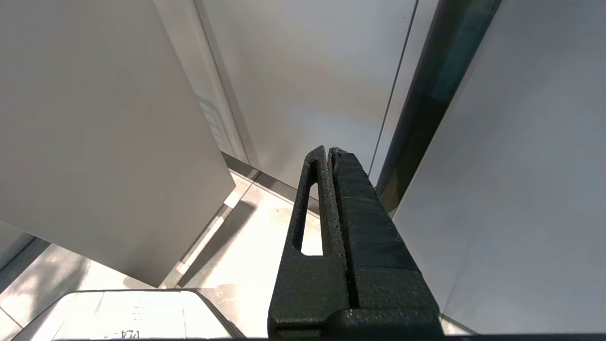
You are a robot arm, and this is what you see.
Input: distance camera the surface at <240, 271>
Answer in centimeters. Return JSON.
Output: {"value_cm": 79.2}
Input: distance camera the surface at <184, 168>
Answer in centimeters. Return JSON.
Output: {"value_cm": 60.3}
Input: distance camera the surface at <548, 27>
Answer in centimeters. Return JSON.
Output: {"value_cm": 19.0}
Input: distance camera the surface at <231, 271>
Answer in centimeters. Return JSON.
Output: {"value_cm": 79.4}
Input: distance camera the surface at <179, 64>
Answer in centimeters. Return JSON.
Output: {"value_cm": 47.6}
